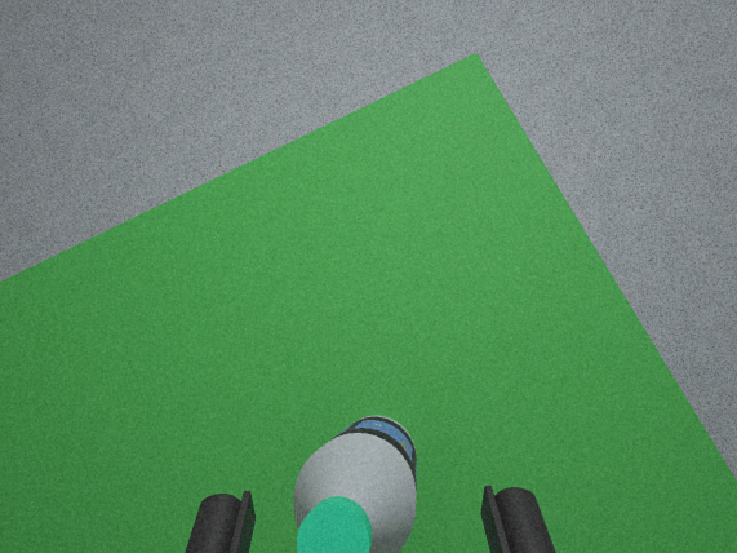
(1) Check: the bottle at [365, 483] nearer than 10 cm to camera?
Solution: nope
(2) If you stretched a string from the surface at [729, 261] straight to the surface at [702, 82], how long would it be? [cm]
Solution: about 52.9 cm
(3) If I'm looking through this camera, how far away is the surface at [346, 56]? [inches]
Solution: about 60.0 in
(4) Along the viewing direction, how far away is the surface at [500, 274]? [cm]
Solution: about 42.5 cm
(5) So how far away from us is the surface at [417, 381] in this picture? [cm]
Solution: about 41.3 cm
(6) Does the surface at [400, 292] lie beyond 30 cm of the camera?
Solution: yep
